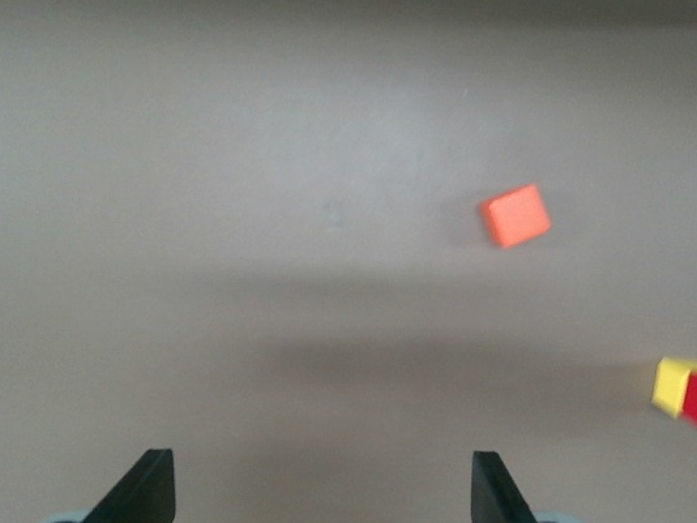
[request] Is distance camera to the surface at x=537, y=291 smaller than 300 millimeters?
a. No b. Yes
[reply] a. No
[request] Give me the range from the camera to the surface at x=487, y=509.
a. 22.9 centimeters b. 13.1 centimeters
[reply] b. 13.1 centimeters
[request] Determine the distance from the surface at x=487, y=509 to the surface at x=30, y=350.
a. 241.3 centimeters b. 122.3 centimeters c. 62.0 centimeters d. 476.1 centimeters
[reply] c. 62.0 centimeters
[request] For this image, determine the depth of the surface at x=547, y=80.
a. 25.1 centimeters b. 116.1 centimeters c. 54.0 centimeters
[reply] c. 54.0 centimeters
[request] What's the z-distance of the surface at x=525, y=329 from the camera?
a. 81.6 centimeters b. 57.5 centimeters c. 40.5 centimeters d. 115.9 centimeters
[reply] b. 57.5 centimeters
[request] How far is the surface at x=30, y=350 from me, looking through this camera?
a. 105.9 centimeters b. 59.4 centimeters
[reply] b. 59.4 centimeters
